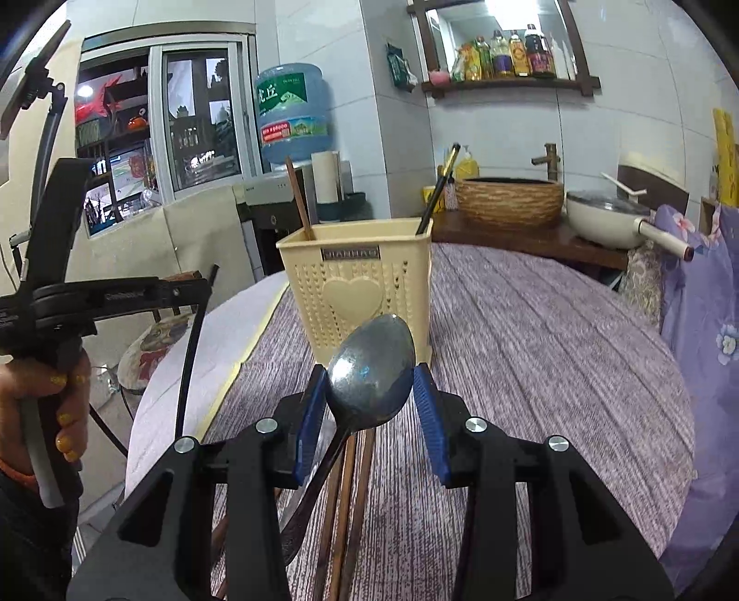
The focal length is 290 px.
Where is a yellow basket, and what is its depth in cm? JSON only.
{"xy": [360, 270], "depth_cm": 24.4}
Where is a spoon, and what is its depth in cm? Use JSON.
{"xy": [370, 370], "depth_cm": 11.6}
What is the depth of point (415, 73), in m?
0.927
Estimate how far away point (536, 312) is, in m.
0.366
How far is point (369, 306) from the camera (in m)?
0.259
